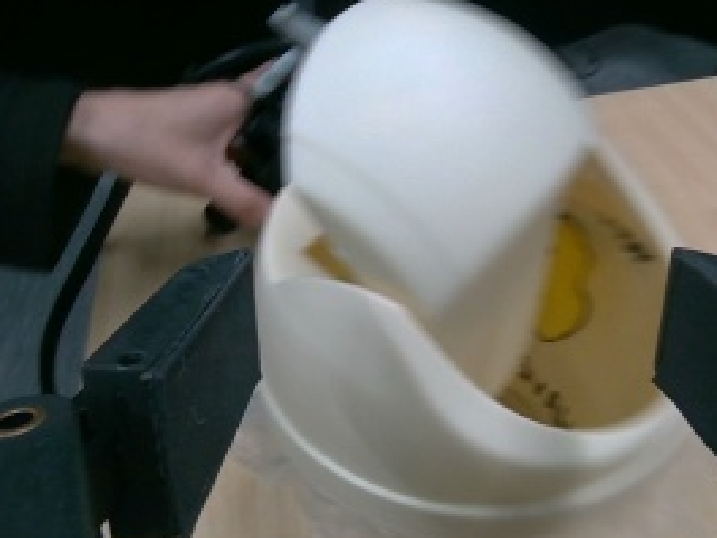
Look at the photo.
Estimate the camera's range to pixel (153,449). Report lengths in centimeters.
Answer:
I'd estimate 6.9 centimeters.
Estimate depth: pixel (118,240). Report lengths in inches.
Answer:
Looks like 16.8 inches.
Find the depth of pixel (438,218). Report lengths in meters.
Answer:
Roughly 0.120 meters from the viewpoint.
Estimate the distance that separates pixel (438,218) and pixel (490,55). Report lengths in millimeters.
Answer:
I'd say 43 millimeters.
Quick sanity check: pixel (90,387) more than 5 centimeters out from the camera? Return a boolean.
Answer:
true
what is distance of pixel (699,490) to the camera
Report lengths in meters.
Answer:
Roughly 0.263 meters from the viewpoint.
